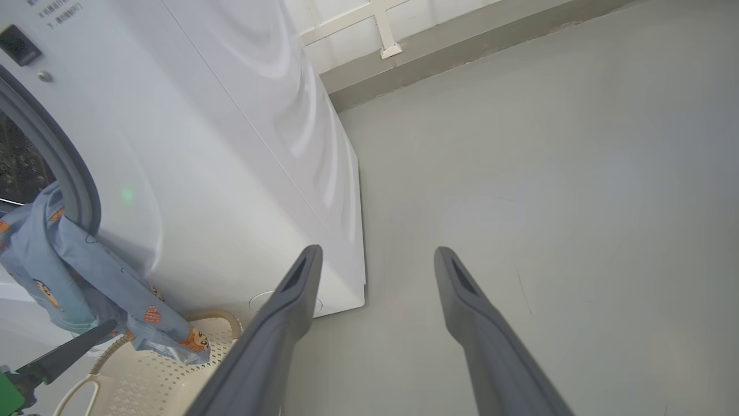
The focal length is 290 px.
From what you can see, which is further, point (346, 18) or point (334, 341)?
point (346, 18)

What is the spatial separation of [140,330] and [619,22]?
1.011 metres

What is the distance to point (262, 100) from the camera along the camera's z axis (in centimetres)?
26.8

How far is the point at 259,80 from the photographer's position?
0.901 feet

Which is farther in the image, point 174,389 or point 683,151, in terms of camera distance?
point 174,389

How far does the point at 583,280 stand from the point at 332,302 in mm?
307

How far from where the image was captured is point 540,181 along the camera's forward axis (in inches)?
16.86

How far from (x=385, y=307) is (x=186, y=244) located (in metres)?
0.258

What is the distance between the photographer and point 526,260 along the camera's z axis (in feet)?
1.196

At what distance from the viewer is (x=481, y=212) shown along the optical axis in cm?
43.3

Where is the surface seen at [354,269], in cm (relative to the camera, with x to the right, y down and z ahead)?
(-2.0, 8.8, 38.8)

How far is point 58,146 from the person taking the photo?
0.702ft

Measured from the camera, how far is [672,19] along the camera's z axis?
534 millimetres

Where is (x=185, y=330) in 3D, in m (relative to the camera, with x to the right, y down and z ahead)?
(-0.227, 0.155, 0.344)

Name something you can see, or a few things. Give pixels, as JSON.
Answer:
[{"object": "grey-blue rubber ring", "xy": [63, 167]}]

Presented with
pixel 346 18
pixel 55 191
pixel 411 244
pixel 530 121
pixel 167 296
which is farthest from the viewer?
pixel 346 18

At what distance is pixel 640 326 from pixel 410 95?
0.619m

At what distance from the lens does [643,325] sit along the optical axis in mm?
277
